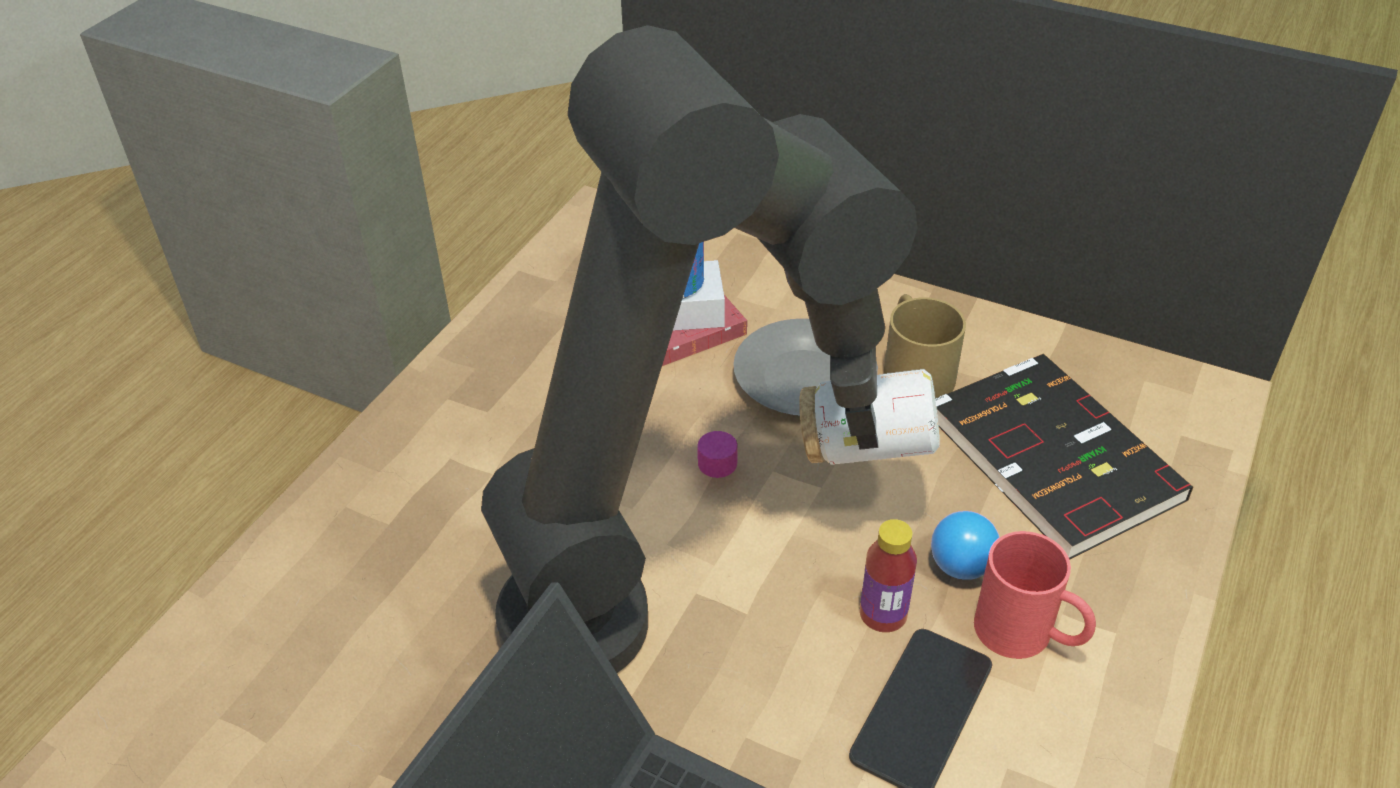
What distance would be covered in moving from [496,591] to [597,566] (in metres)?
0.211

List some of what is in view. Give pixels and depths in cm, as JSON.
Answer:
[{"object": "mug", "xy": [926, 329], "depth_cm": 144.8}, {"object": "jar", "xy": [894, 420], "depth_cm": 116.4}]

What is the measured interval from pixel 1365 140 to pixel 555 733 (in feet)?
3.492

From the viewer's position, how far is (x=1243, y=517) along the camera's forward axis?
8.250 ft

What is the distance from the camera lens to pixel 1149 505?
1276mm

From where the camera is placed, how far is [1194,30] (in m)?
1.390

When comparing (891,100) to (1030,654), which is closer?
(1030,654)

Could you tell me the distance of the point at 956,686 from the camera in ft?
3.746

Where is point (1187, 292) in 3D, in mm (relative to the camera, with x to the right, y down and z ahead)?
(615, -128, 1584)

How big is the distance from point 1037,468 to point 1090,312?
0.434 m

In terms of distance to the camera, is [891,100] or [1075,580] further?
[891,100]

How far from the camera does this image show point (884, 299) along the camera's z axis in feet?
5.093

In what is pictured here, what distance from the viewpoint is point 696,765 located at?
1.084 metres

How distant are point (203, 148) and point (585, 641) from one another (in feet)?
5.722

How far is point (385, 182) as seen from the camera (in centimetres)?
236.8

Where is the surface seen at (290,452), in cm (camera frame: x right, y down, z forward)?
(-87.3, 12.5, 267.5)

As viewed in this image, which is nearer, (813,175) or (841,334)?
(813,175)

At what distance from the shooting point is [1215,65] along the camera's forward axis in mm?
1387
